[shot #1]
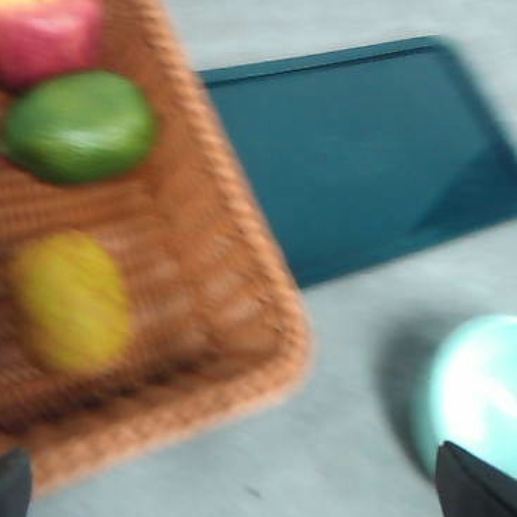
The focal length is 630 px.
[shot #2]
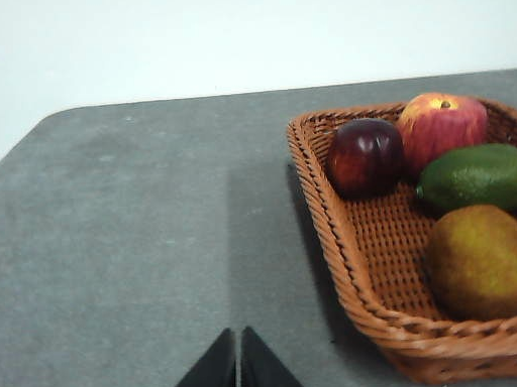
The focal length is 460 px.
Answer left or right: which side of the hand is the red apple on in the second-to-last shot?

left

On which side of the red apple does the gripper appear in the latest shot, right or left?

left

